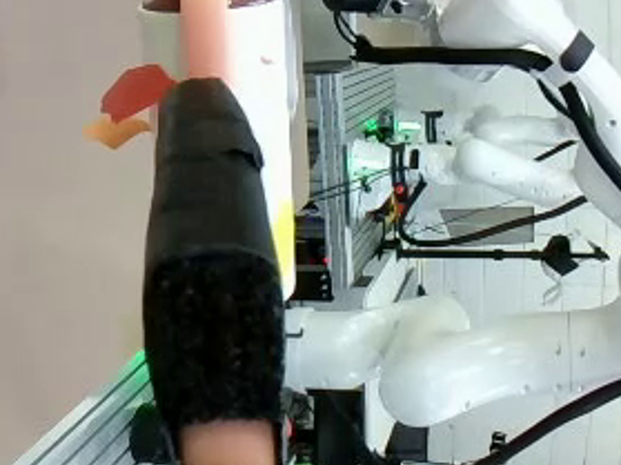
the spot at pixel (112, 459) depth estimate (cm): 92.0
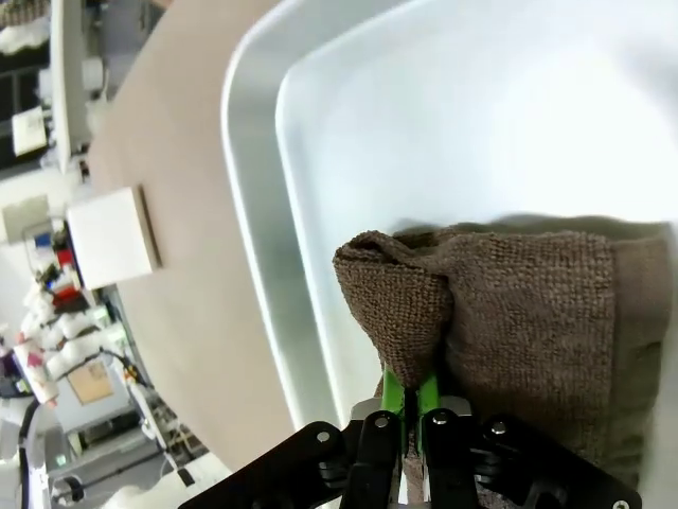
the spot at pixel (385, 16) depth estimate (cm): 12.5
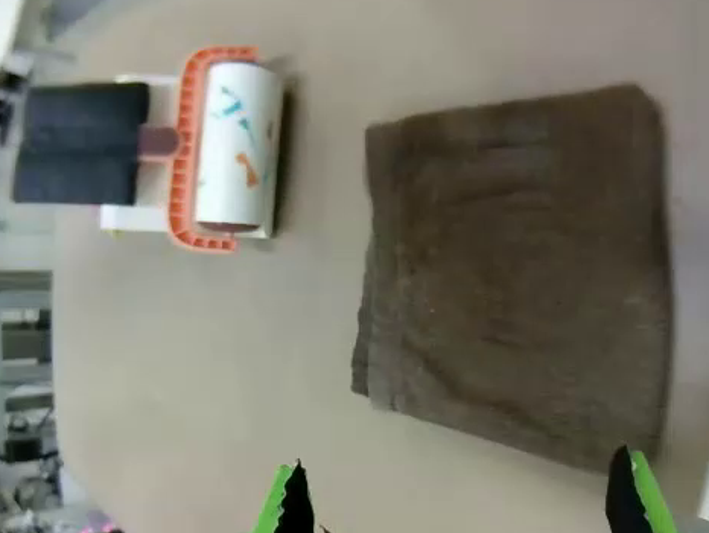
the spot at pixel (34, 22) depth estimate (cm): 114.6
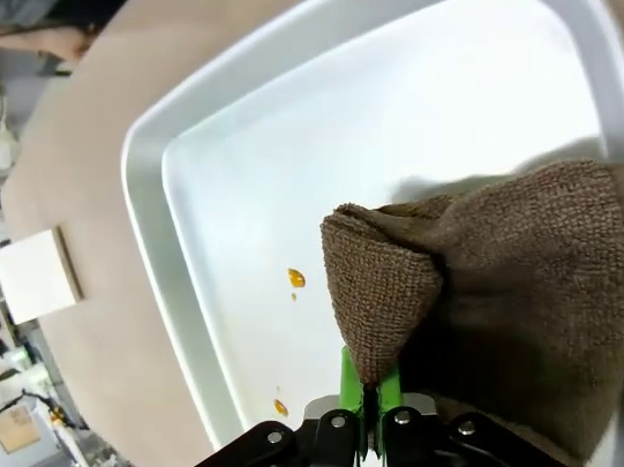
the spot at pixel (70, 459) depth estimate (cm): 206.3
